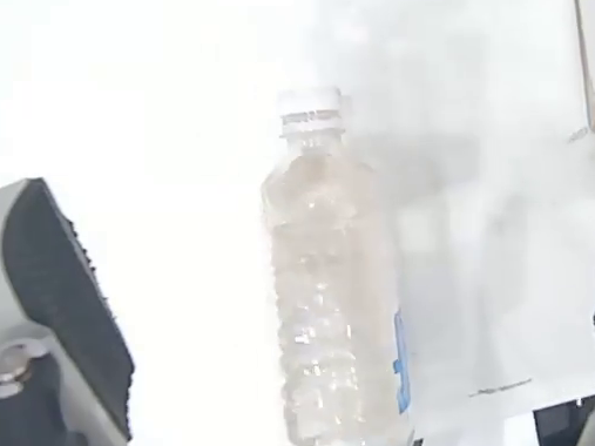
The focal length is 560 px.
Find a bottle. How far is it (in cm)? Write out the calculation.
Pixel: (346, 393)
Opposite edges: (274, 289), (395, 277)
Size in the image = √((395 - 274)² + (289 - 277)²) = 122 px
True size ≈ 5.4 cm
Distance from the camera = focal length × true size / size in the image = 560 × 5.4 / 122 = 24.8 cm
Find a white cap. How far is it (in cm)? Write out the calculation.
Pixel: (309, 109)
Opposite edges: (279, 114), (342, 105)
Size in the image = √((342 - 279)² + (114 - 105)²) = 64 px
True size ≈ 2.8 cm
Distance from the camera = focal length × true size / size in the image = 560 × 2.8 / 64 = 24.5 cm
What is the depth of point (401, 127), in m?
0.301
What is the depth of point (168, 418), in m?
0.308
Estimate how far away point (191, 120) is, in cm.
29.3
